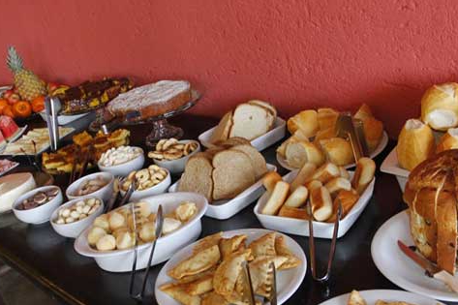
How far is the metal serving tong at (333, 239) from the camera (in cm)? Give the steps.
Opposite edges: (310, 202), (314, 280)
Real span ~ 13.4 cm
Apparent span = sqrt((314 - 310)**2 + (280 - 202)**2) = 78 px
Focal length ~ 460 px
Distance from the camera = focal length * real span / apparent span = 460 * 13.4 / 78 = 79.0 cm
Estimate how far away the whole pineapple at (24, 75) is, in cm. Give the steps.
Opposite edges: (7, 48), (45, 95)
Real span ~ 29.4 cm
Apparent span = sqrt((45 - 7)**2 + (95 - 48)**2) = 60 px
Distance from the camera = focal length * real span / apparent span = 460 * 29.4 / 60 = 225.4 cm
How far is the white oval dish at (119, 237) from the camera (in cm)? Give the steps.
Opposite edges: (75, 250), (207, 203)
Real span ~ 27.7 cm
Apparent span = sqrt((207 - 75)**2 + (250 - 203)**2) = 140 px
Distance from the camera = focal length * real span / apparent span = 460 * 27.7 / 140 = 91.0 cm
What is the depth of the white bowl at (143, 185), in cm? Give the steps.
Opposite edges: (122, 192), (170, 173)
Real span ~ 12.6 cm
Apparent span = sqrt((170 - 122)**2 + (192 - 173)**2) = 52 px
Distance from the camera = focal length * real span / apparent span = 460 * 12.6 / 52 = 111.5 cm
